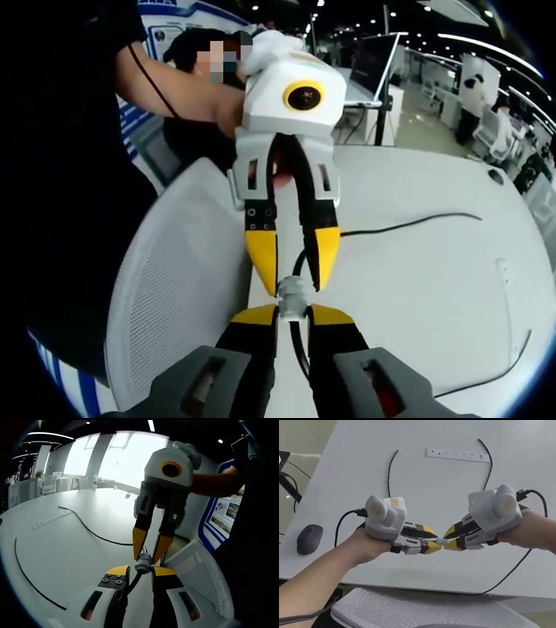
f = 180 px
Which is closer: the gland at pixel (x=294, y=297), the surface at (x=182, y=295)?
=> In this photo, of the gland at pixel (x=294, y=297) and the surface at (x=182, y=295), the one closer to the camera is the gland at pixel (x=294, y=297).
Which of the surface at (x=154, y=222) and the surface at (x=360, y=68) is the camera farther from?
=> Ranking the surface at (x=154, y=222) and the surface at (x=360, y=68) by depth, the farther comes out as the surface at (x=360, y=68).
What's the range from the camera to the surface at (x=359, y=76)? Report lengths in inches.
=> In this image, the depth of the surface at (x=359, y=76) is roughly 19.1 inches.
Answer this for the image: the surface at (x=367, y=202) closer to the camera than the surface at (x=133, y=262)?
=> nope
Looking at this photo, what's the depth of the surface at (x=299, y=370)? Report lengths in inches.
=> The surface at (x=299, y=370) appears at a camera distance of 7.4 inches.
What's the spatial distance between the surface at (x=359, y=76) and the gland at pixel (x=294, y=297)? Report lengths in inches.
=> Between the surface at (x=359, y=76) and the gland at pixel (x=294, y=297), the distance is 28.5 inches.
